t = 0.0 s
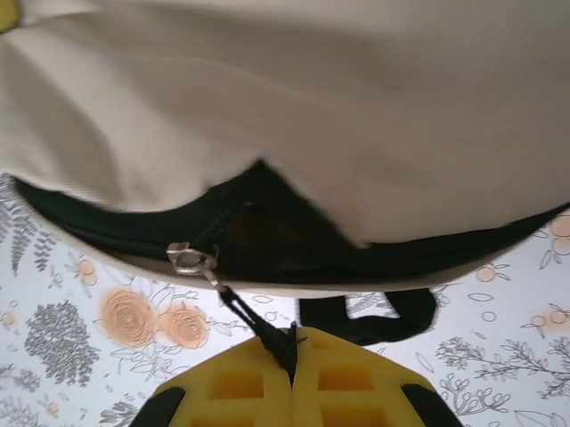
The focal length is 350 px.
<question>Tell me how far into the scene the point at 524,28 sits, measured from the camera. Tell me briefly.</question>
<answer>5.7 in or so.</answer>
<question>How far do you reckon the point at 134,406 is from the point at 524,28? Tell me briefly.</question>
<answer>Approximately 12.0 in.</answer>
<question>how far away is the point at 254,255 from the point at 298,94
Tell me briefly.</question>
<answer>3.1 in or so.</answer>
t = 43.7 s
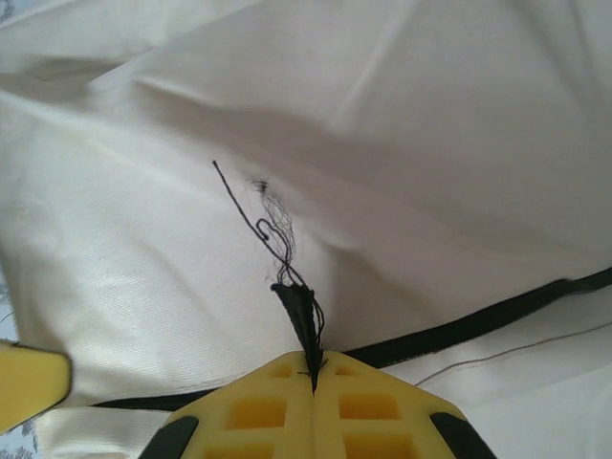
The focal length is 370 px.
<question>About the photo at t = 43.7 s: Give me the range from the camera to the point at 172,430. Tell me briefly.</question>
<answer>Maybe 2.4 in.</answer>
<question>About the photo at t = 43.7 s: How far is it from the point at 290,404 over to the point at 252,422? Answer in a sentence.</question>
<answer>They're about 0.4 in apart.</answer>
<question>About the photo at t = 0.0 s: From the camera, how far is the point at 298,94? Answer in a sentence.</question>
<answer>That's 6.2 in.</answer>
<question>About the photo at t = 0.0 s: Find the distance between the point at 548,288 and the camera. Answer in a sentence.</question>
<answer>I'd estimate 6.7 in.</answer>
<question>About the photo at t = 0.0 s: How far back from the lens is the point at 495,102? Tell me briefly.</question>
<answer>Roughly 5.9 in.</answer>
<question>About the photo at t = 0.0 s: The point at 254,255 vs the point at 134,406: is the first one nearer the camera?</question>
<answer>Yes</answer>
